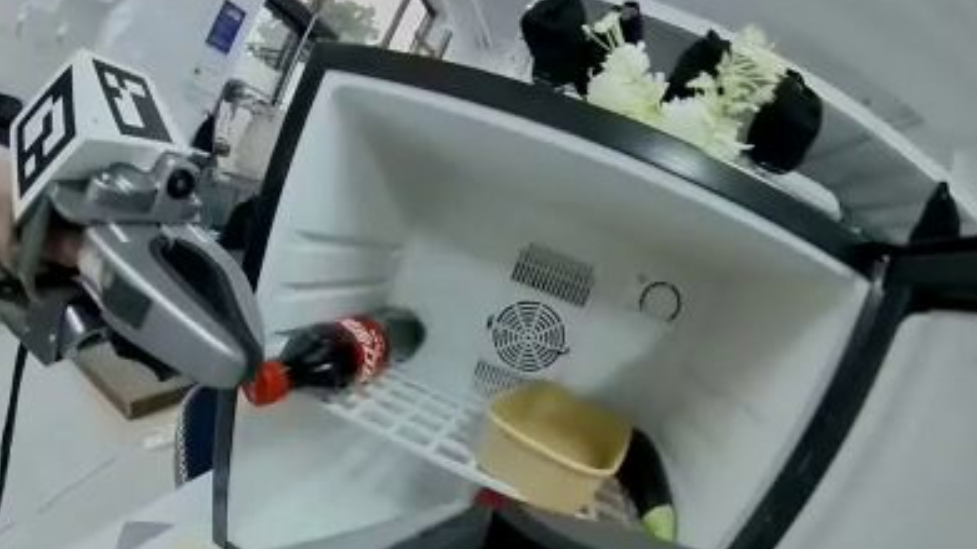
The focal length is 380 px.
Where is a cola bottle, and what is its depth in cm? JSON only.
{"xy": [336, 355], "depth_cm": 27.7}
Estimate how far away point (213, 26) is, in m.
2.392
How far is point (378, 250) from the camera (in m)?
0.383
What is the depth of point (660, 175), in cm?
19.6
